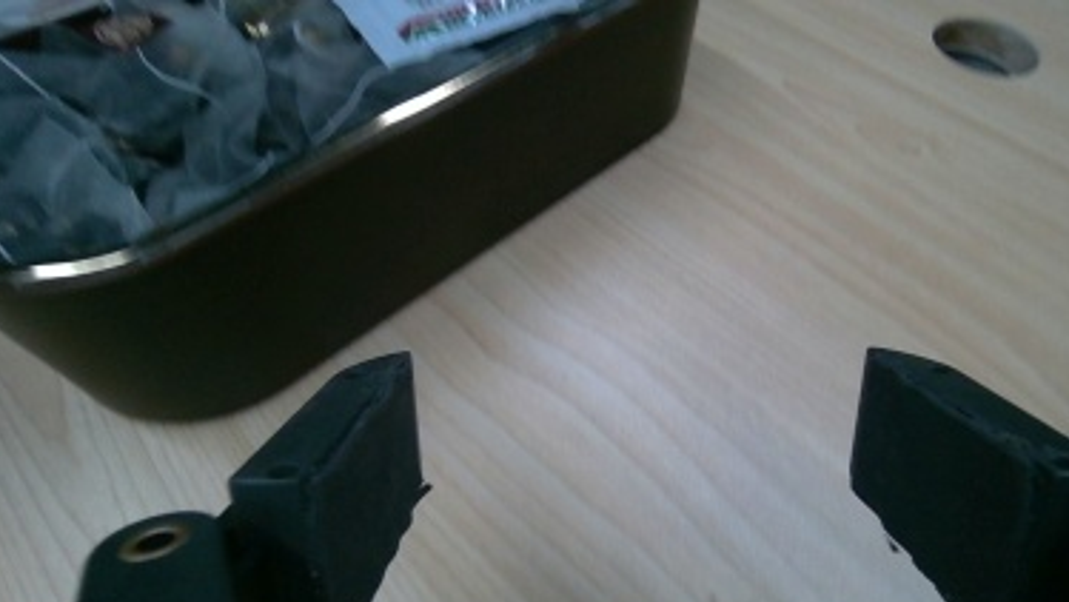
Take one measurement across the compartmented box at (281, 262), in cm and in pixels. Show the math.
Physical size ~ 21.8 cm
Endpoints: (51, 365), (679, 87)
Apparent size = sqrt((679 - 51)**2 + (365 - 87)**2) = 687 px
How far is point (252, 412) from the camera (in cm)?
18.0
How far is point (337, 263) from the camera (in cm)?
16.9
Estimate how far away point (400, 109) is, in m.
0.158
